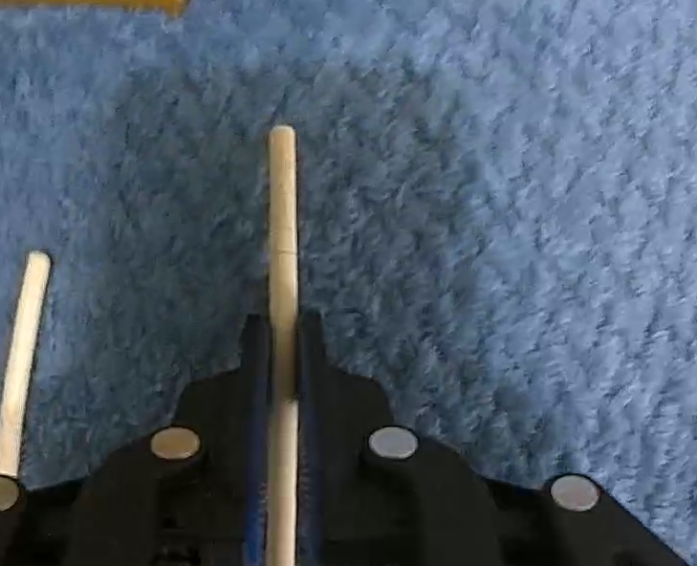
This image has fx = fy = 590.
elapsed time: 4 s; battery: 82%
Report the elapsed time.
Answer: 4 s
Not the pixel distance, the real one: how far is the round light wooden chopstick located at (282, 314) from the spot at pixel (21, 313)?
Answer: Around 69 mm, point to point.
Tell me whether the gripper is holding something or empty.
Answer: The gripper is holding something between its jaws.
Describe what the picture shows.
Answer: A black gripper holds a thin light wooden stick over a blue textured surface, with a second similar stick at the left and part of a golden-brown object at the top left.
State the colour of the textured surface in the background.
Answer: The textured surface is blue.
